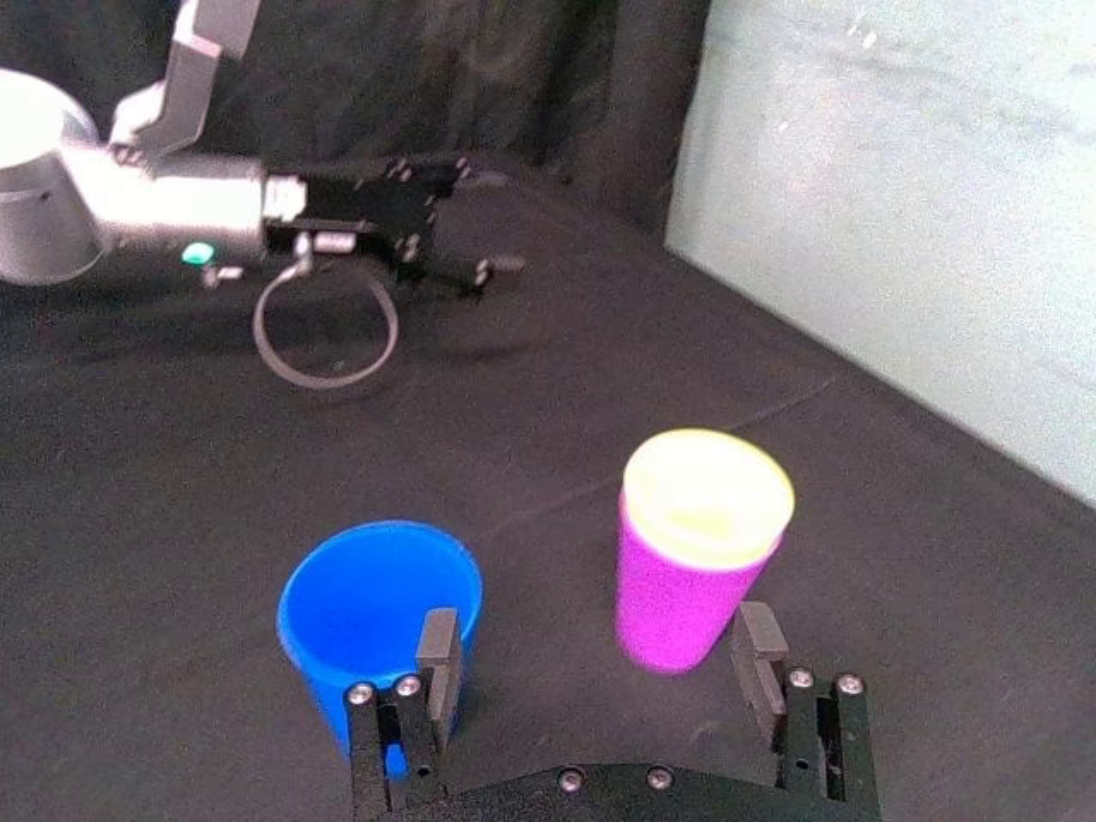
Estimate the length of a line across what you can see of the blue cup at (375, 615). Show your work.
Real size ≈ 6.5 cm
Endpoints: (300, 672), (464, 549)
Apparent size = √((464 − 300)² + (672 − 549)²) = 205 px
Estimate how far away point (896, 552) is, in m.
0.370
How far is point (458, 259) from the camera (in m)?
0.399
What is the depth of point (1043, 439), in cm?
66.9
